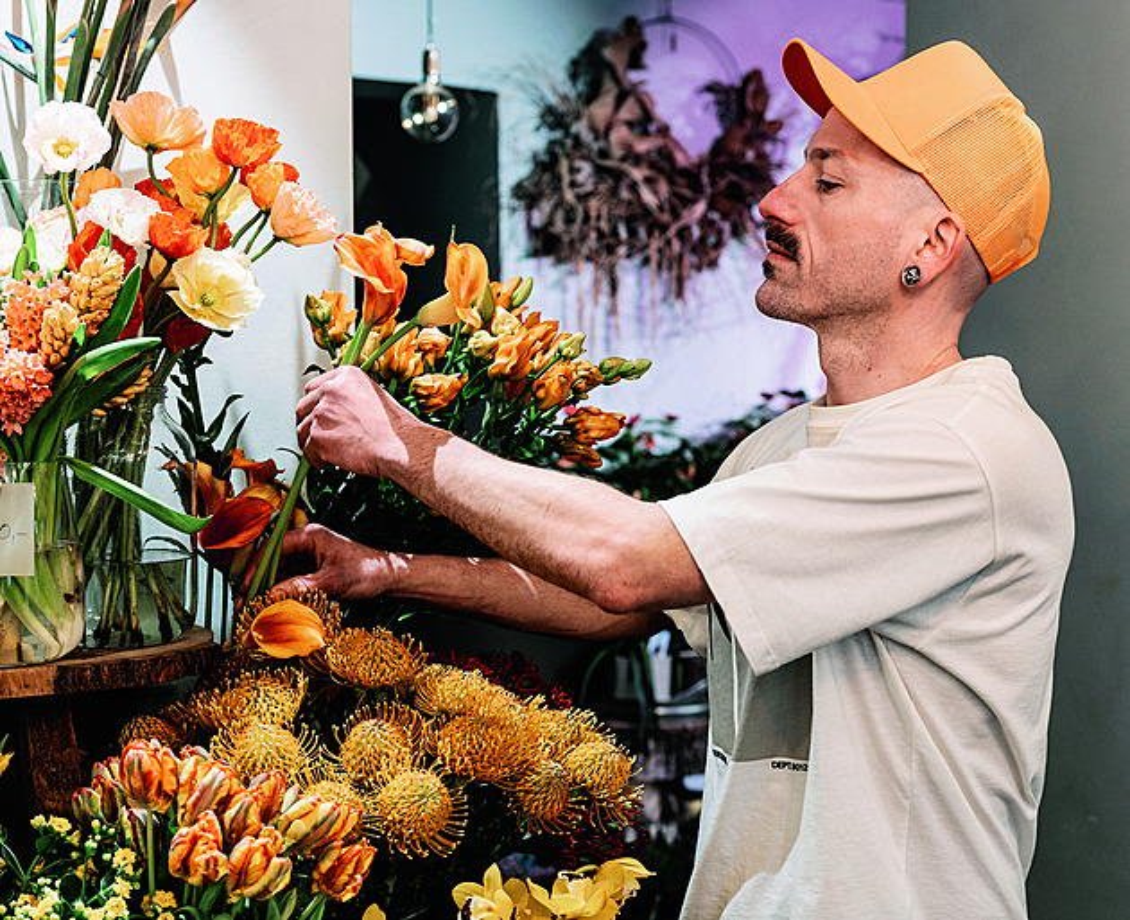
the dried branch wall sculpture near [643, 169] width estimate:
0.5 m
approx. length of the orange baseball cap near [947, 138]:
0.3 m
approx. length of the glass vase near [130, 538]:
0.2 m
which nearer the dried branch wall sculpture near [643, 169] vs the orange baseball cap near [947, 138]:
the orange baseball cap
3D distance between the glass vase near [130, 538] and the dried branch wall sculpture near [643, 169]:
1.8 m
